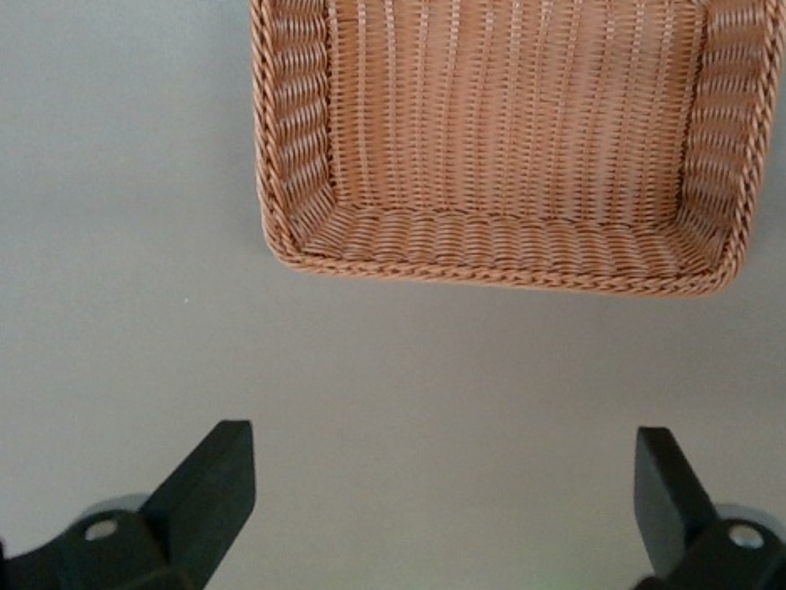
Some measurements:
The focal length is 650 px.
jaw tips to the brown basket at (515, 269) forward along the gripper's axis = 12.3 inches
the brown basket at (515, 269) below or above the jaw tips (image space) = above
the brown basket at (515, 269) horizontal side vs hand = right
